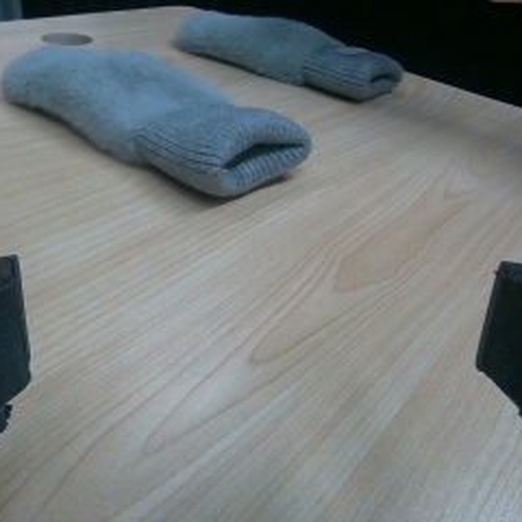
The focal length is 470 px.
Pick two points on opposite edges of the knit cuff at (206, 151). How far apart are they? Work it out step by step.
Actual size ≈ 9.8 cm
Endpoints: (140, 151), (309, 151)
Apparent size = 309 - 140 = 169 px
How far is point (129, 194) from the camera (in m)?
0.251
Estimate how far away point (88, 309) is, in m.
0.180
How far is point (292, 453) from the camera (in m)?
0.141
